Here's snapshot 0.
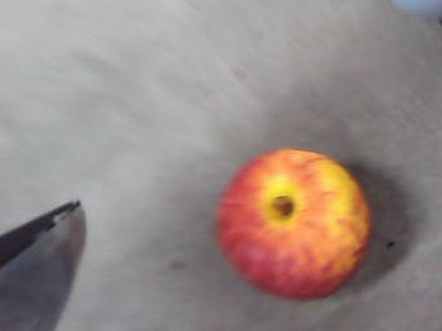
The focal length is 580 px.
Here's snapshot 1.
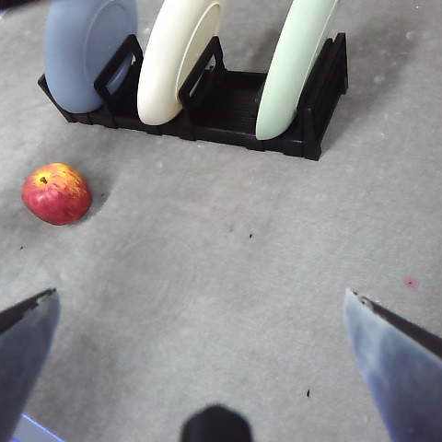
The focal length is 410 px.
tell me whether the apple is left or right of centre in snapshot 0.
right
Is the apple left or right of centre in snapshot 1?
left
